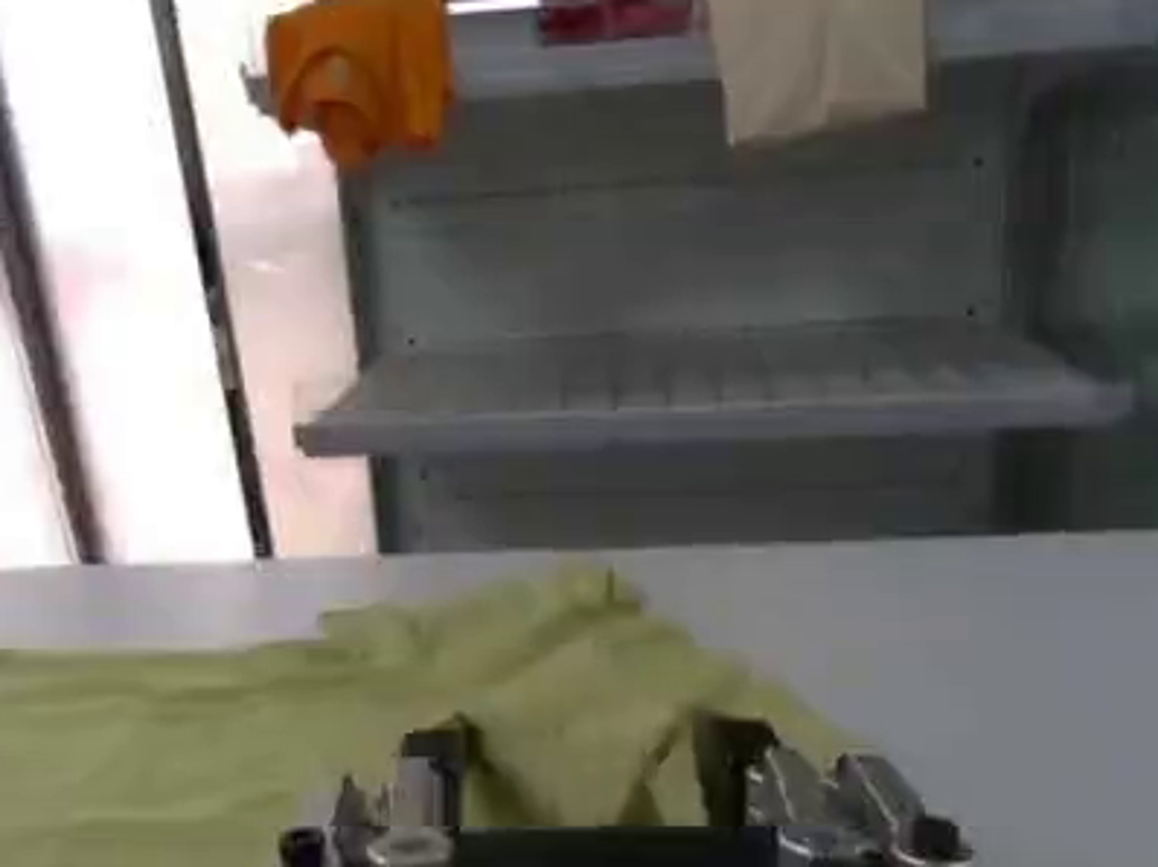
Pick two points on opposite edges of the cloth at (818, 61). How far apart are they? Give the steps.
Actual size ≈ 19.3 cm
Endpoints: (720, 67), (926, 56)
Apparent size = √((926 − 720)² + (67 − 56)²) = 206 px
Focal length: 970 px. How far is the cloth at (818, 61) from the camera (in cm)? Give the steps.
Depth = focal length × actual size / apparent size = 970 × 19.3 / 206 = 90.9 cm
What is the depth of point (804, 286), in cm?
134.1
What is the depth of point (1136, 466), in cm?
106.3
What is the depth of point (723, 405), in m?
1.042
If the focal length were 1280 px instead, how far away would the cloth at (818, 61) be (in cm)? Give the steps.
Depth = focal length × actual size / apparent size = 1280 × 19.3 / 206 = 119.9 cm
